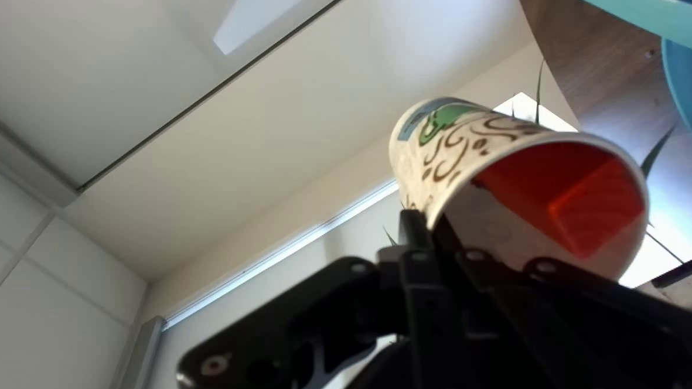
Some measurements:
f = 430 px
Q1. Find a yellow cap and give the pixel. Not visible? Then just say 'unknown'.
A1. unknown

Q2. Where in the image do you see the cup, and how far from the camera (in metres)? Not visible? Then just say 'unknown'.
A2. x=457, y=147, 0.16 m

